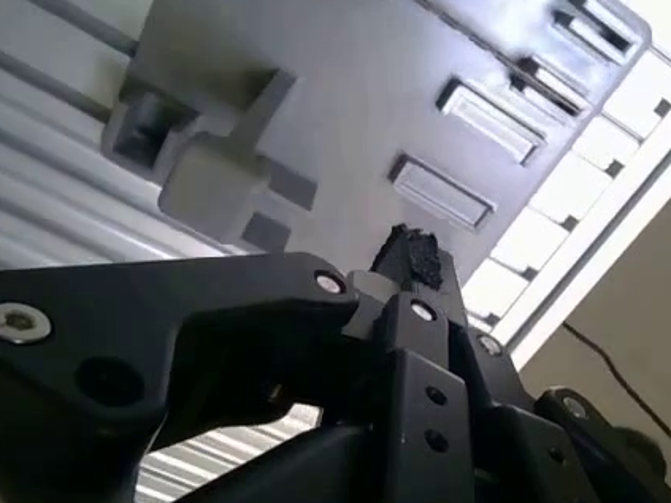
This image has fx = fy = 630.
- I want to know how far the spot at (624, 426) is from the camera.
A) 0.63 metres
B) 1.46 metres
C) 2.23 metres
D) 0.96 metres
- B) 1.46 metres
- What distance separates the spot at (584, 316) from the camera?
A) 1.32 metres
B) 2.79 metres
- A) 1.32 metres
- Guess how far the spot at (53, 248) is from the lens.
A) 0.39 metres
B) 0.72 metres
- A) 0.39 metres
- Which is nearer in depth, the spot at (559, 116) or the spot at (606, 287)?
A) the spot at (606, 287)
B) the spot at (559, 116)
- B) the spot at (559, 116)
- Say the depth of the spot at (608, 386).
A) 1.40 metres
B) 2.32 metres
C) 3.82 metres
- A) 1.40 metres
- What distance separates the spot at (268, 73) from the camera?
A) 0.71 metres
B) 0.33 metres
- B) 0.33 metres
- What's the length of the vector from the spot at (53, 248) to the spot at (608, 386)?
A) 1.34 metres
B) 2.50 metres
- A) 1.34 metres
